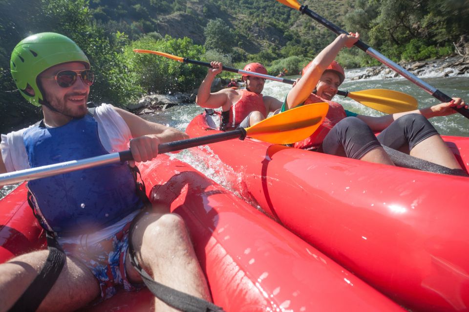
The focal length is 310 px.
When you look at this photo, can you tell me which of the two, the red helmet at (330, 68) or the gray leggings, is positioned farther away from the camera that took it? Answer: red helmet
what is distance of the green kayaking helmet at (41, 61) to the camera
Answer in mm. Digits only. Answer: 1044
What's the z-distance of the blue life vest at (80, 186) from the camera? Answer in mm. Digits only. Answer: 1023
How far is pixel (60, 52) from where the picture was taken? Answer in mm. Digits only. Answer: 1062
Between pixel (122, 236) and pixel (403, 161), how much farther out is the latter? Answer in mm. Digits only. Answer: 235
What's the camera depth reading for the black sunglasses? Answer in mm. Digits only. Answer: 1065
